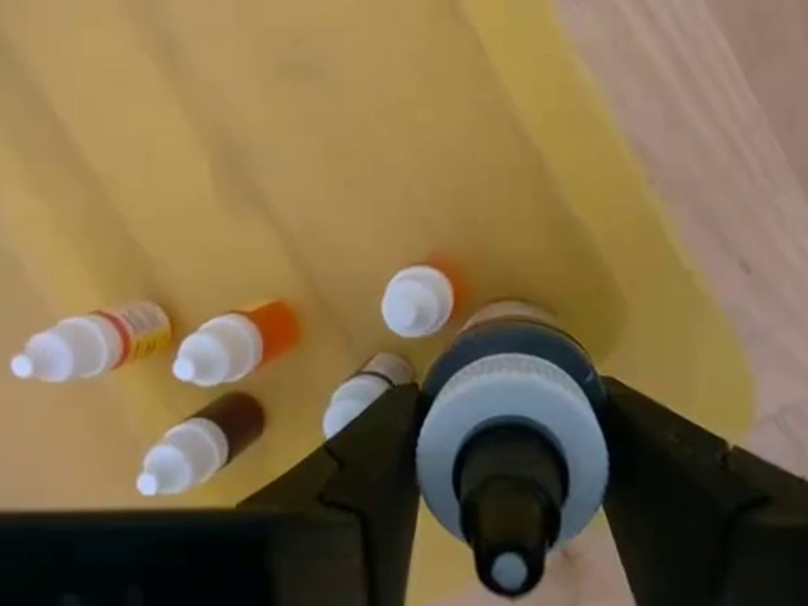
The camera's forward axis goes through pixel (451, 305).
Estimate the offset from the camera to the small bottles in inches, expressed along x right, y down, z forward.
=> (-2.5, 0.7, 5.4)
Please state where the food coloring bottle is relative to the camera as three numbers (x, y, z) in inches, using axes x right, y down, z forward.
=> (0.3, 0.7, 2.9)
